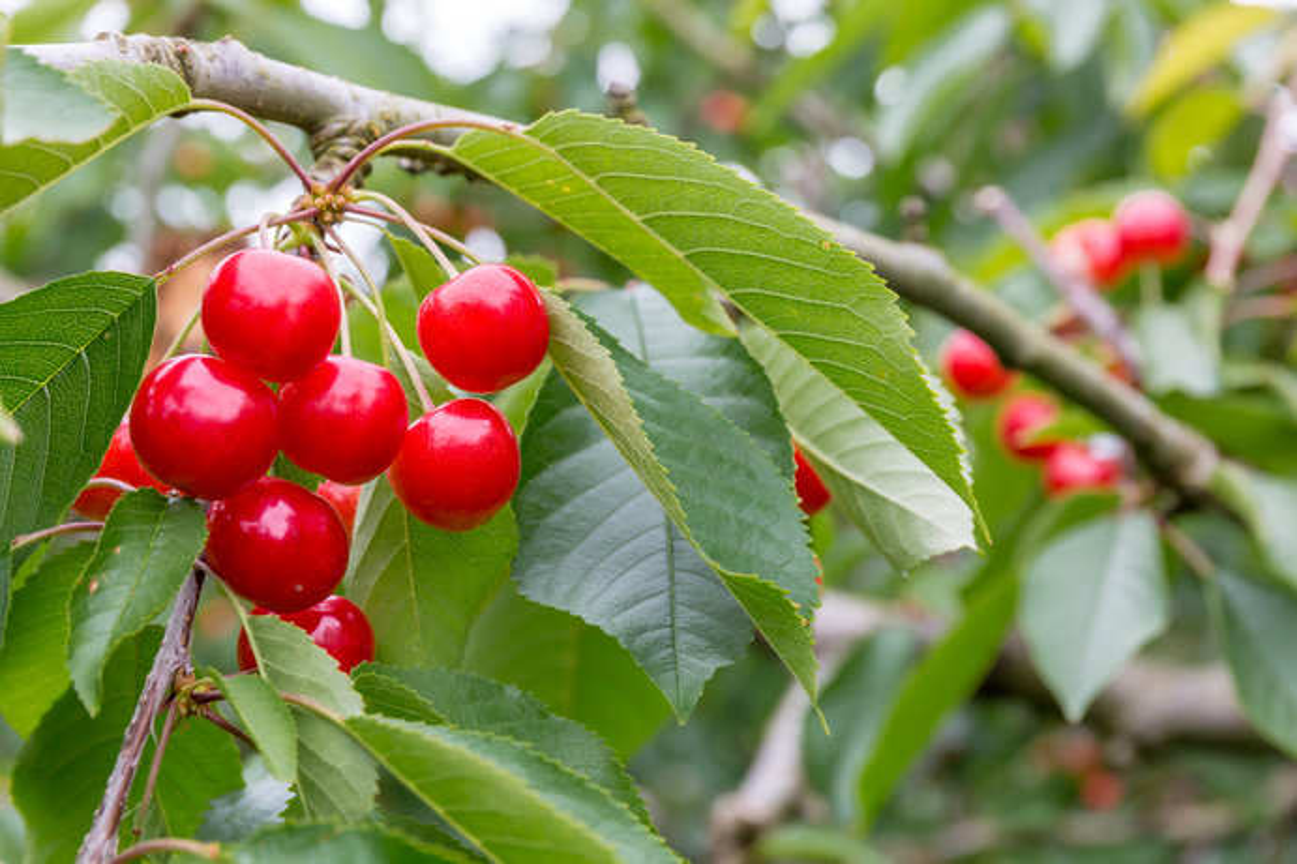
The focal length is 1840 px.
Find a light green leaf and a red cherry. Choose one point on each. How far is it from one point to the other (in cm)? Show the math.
Light green leaf: pixel (130, 580), depth ≈ 24.8 cm
Red cherry: pixel (205, 426), depth ≈ 25.2 cm
Gap across the image ≈ 2.3 cm
Depth gap = 25.2 − 24.8 = 0.4 cm
Total distance = √(gap across the image² + depth gap²) = √(2.3² + 0.4²) = 2.3 cm
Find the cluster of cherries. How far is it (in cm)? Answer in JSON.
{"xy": [325, 430], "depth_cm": 26.1}
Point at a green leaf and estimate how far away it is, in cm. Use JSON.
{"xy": [726, 255], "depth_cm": 27.9}
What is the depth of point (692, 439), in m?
0.291
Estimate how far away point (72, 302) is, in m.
0.266
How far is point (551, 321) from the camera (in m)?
0.281
